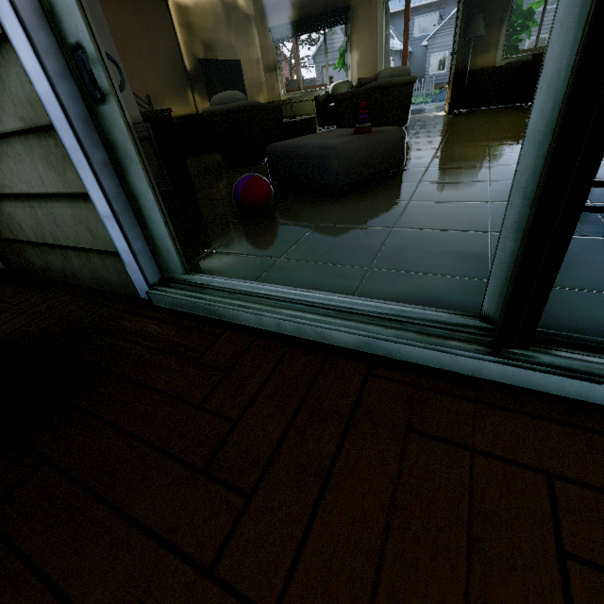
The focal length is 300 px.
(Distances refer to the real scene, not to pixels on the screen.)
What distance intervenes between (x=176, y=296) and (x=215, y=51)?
24.9 ft

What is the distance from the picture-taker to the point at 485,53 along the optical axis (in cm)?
606

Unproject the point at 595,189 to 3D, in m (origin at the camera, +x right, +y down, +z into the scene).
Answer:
(1.83, -0.71, 1.89)

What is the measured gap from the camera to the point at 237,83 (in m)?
6.61

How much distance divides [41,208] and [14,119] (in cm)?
42

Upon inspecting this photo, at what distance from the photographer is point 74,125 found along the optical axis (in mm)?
1053

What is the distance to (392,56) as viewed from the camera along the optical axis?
24188 mm

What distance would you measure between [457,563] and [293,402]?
48 cm

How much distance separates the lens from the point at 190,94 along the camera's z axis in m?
6.11

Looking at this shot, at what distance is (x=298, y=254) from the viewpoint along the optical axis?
1.67 m

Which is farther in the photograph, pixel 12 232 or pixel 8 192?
pixel 12 232

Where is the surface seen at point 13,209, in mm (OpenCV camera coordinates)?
(-1514, -488, 1586)

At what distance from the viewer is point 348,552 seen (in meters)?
0.57

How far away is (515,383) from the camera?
812 mm

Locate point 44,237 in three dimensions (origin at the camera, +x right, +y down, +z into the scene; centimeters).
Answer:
(-135, -34, 159)

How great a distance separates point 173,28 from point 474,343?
7.54m

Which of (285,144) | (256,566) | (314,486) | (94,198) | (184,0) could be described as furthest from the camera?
(184,0)

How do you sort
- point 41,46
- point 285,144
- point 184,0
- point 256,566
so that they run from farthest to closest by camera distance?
point 184,0 > point 285,144 > point 41,46 > point 256,566

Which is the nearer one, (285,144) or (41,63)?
(41,63)

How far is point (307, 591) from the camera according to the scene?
532mm

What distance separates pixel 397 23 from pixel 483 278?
3758 cm

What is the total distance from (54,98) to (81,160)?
19cm

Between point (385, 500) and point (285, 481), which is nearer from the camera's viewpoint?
point (385, 500)
